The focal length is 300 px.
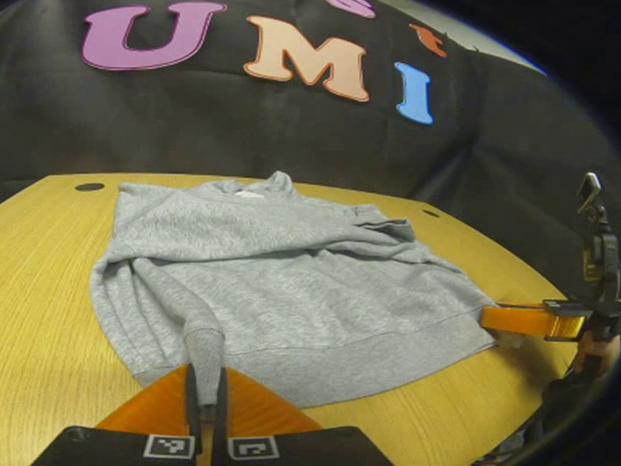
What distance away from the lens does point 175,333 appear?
153mm

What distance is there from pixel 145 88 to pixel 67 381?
0.617 meters

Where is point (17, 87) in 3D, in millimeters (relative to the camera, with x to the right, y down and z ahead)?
(-541, -395, 296)

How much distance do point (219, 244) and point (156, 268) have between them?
0.078 meters

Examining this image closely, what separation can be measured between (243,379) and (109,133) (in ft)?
2.068

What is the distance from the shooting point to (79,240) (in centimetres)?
24.1

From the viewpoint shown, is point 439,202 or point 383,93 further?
point 439,202

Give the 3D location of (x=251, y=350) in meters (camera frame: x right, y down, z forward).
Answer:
(-0.032, 0.081, 0.160)

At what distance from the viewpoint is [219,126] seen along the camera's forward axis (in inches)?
23.83

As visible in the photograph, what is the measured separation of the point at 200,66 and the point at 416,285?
59.6cm

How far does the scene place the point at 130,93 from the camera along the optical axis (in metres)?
0.460

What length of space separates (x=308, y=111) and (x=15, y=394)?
30.64 inches

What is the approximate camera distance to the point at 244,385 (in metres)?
0.108

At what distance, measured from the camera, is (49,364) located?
100mm

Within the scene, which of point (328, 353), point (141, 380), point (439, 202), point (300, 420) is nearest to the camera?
point (300, 420)

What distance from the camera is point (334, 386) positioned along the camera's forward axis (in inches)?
6.09

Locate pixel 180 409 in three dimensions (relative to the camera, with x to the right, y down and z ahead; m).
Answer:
(-0.042, 0.073, 0.079)

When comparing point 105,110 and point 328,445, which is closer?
point 328,445

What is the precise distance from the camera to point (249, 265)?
256 millimetres

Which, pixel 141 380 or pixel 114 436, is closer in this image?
pixel 114 436

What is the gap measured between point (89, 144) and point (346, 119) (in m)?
0.644

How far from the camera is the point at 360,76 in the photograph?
685 millimetres

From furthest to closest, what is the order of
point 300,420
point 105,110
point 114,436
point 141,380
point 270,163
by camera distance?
point 270,163 > point 105,110 > point 141,380 > point 300,420 > point 114,436
